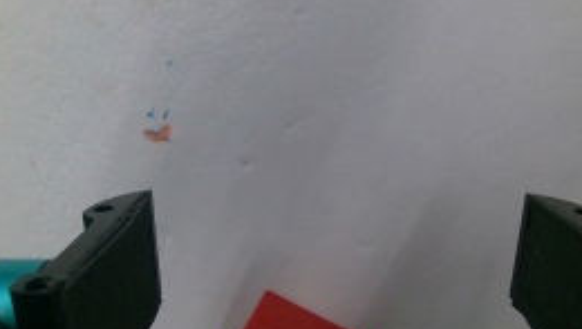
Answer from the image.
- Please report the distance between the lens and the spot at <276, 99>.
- Around 5.6 inches.
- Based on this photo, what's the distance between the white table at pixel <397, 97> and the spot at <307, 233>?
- It's about 1.9 inches.
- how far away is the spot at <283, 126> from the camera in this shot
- That's 5.6 inches.
